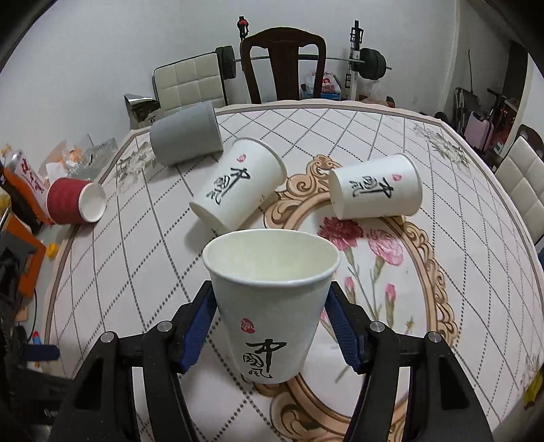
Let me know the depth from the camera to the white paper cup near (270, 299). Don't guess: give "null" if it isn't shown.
That's 3.1 inches.

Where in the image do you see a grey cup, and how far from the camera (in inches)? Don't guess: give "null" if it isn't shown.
(185, 136), 10.1 inches

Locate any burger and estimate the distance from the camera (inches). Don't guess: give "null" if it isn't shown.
null

